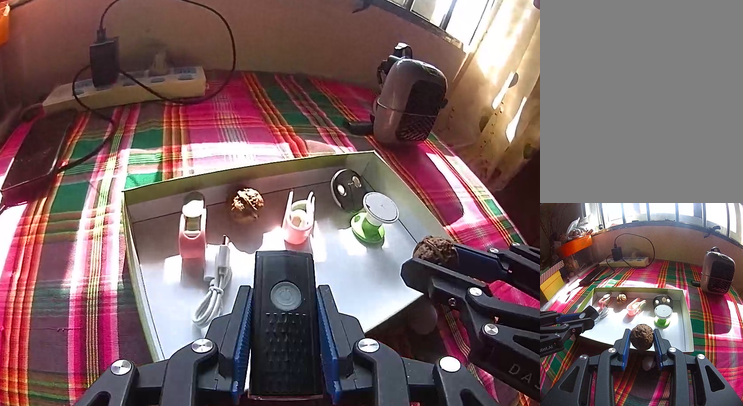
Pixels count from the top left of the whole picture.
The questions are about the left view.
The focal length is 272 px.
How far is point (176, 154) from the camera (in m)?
0.252
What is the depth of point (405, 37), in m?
0.463
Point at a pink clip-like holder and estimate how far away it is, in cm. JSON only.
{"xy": [194, 234], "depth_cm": 17.7}
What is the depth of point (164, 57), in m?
0.329
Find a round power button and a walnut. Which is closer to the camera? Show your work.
Round power button: pixel (286, 295), depth ≈ 11.0 cm
Walnut: pixel (246, 204), depth ≈ 19.9 cm
Compare the depths: 11.0 < 19.9
Closer to the camera: round power button
